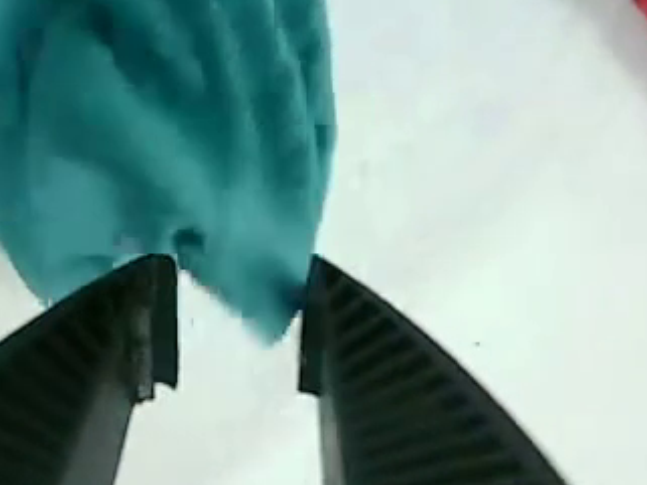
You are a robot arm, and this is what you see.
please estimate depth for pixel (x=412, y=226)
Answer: Roughly 23 cm.
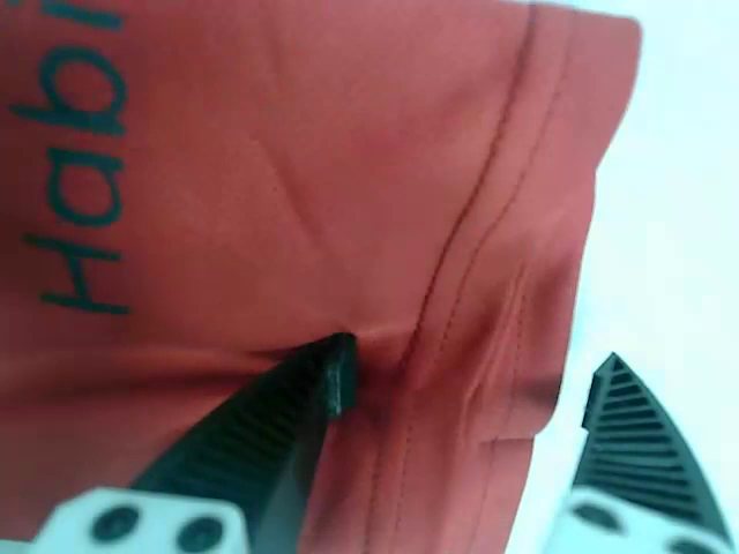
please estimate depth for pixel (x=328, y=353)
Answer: Roughly 12 cm.
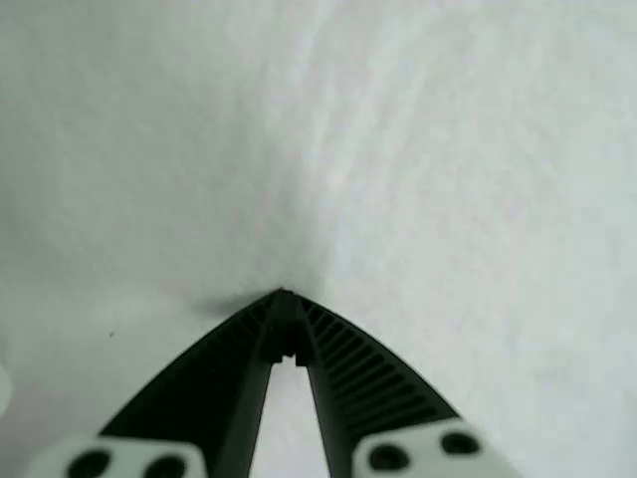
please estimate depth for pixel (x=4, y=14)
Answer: Roughly 10 cm.
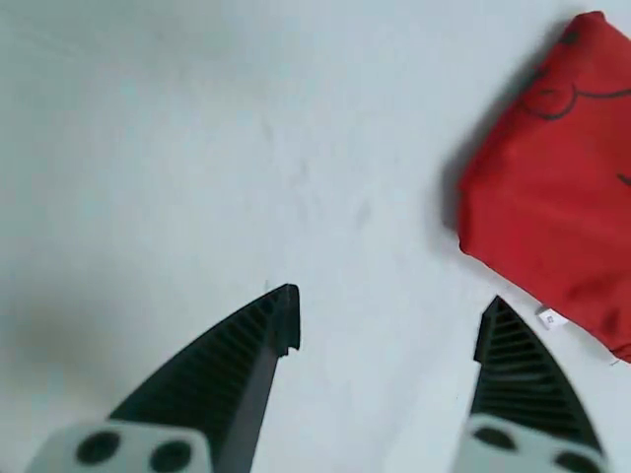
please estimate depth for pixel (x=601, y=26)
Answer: Roughly 23 cm.
